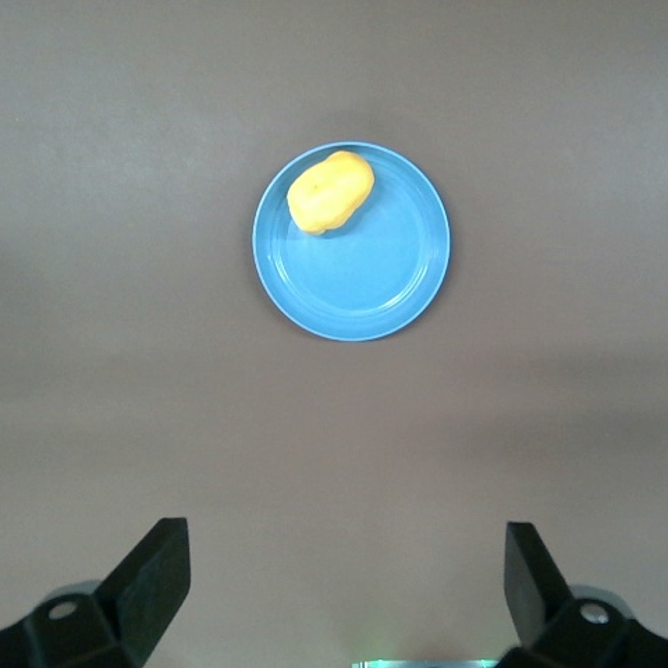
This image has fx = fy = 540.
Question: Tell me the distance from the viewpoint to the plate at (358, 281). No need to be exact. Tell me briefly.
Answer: The camera sees the plate at (358, 281) at a depth of 57 cm.

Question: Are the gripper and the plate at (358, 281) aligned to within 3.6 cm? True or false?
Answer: false

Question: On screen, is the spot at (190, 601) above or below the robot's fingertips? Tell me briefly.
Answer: In the photo, the spot at (190, 601) is below the robot's fingertips.

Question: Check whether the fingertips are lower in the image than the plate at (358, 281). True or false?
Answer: True.

